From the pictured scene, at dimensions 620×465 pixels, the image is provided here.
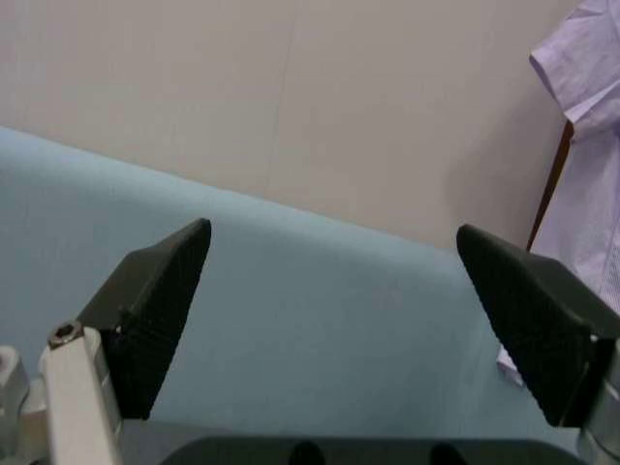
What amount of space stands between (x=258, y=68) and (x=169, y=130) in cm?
20.6

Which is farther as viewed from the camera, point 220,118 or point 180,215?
point 220,118

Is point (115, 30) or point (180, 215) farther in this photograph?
point (115, 30)

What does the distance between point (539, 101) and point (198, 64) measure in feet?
2.774

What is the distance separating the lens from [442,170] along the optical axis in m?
0.800

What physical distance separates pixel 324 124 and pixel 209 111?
0.247 metres

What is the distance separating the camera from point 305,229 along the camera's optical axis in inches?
11.65

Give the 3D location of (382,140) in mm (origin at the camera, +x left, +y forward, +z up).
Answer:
(-177, 747, 167)

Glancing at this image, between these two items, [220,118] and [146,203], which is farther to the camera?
[220,118]

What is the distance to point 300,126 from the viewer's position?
697 mm

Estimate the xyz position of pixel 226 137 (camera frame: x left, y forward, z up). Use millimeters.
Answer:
(173, 666, 155)

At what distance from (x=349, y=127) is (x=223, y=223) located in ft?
1.661

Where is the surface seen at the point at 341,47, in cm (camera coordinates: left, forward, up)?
(-7.3, 68.1, 30.5)

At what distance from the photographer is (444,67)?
740 mm

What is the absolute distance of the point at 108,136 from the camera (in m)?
0.610

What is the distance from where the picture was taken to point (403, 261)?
32.6 centimetres

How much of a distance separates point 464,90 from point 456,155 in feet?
0.388

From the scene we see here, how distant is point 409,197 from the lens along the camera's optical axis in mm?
795

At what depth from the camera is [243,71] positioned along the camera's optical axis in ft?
2.125

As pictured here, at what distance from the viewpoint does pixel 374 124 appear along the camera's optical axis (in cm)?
73.5

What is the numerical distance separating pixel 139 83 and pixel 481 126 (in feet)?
2.616
